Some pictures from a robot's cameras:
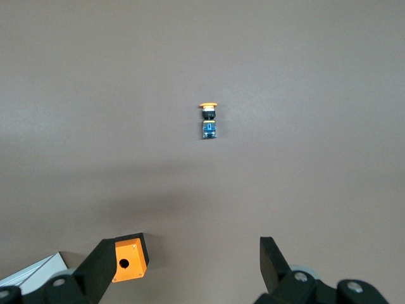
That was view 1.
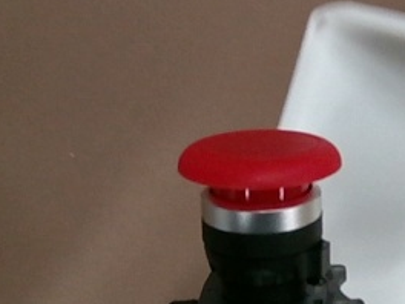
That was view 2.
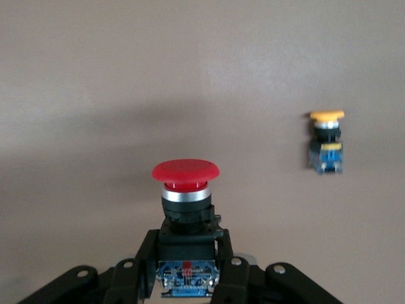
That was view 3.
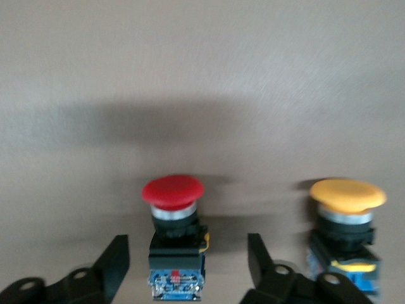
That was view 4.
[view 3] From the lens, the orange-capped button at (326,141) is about 30.3 cm away.
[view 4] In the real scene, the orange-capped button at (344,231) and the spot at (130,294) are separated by 16.4 cm, point to point.
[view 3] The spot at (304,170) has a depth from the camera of 34.2 cm.
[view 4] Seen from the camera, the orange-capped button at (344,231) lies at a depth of 14.3 cm.
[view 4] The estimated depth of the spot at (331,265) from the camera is 14.3 cm.
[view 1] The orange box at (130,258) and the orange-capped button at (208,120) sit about 34.7 cm from each other.
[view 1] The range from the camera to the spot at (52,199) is 58.5 cm.
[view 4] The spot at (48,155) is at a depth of 17.4 cm.
